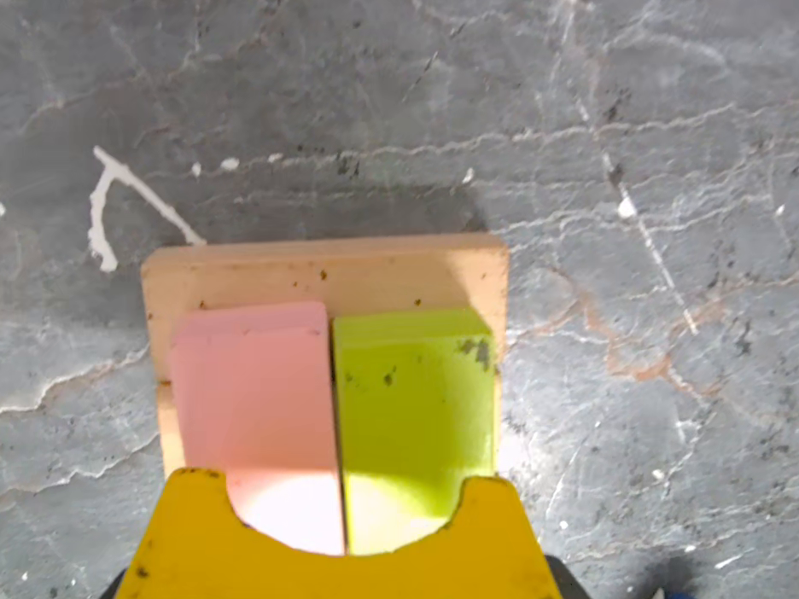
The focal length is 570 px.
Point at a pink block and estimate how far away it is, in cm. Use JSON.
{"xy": [248, 357], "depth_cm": 10.5}
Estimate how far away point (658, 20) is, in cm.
12.0
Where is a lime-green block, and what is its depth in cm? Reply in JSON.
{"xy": [413, 360], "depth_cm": 10.6}
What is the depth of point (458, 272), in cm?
11.8
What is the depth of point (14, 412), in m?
0.138
